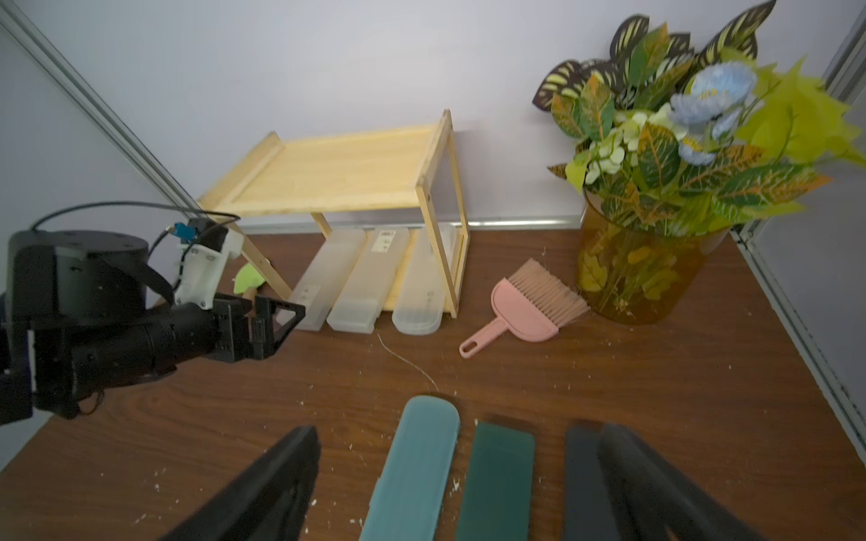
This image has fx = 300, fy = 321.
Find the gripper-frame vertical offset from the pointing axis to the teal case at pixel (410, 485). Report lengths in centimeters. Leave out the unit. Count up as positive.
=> -27.4
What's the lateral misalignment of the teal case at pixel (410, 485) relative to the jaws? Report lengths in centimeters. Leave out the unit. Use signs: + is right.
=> -4.4
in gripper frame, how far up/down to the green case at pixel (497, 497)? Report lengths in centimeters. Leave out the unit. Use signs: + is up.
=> -25.5
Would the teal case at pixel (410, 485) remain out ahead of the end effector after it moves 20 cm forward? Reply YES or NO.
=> NO.
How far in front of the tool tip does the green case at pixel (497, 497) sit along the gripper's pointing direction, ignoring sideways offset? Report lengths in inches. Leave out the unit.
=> 5.0
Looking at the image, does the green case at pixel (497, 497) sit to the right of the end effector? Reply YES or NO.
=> YES.
